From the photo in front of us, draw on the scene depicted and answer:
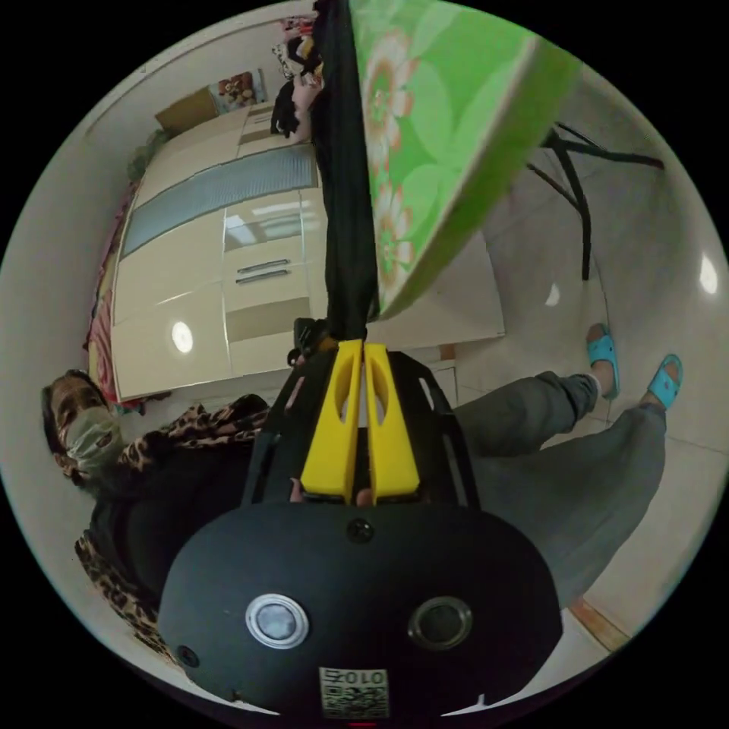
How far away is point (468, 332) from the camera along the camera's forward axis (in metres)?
1.090

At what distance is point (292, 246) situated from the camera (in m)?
1.006

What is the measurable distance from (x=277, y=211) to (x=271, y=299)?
543mm

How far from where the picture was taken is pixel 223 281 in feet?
3.164

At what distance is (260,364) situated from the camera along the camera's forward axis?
3.575 ft

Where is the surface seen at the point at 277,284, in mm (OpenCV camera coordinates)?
(-467, -472, 1026)

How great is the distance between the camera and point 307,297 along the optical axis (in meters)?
1.070

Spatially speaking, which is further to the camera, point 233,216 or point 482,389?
point 482,389

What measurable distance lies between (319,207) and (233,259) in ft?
1.878

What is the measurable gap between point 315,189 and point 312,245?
0.411 m

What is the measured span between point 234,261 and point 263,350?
0.541 m

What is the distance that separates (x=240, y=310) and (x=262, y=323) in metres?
0.150

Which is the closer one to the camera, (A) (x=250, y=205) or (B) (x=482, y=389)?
(A) (x=250, y=205)

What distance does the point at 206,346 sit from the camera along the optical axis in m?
1.010

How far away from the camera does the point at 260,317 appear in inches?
40.98

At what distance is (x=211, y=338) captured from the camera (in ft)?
3.308

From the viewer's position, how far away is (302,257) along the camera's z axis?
1.026 metres

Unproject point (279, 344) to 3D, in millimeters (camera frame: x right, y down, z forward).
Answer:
(-463, -152, 1088)

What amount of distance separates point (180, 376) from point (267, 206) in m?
1.142

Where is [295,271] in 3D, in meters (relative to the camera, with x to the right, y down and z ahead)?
(-0.374, -0.543, 1.032)
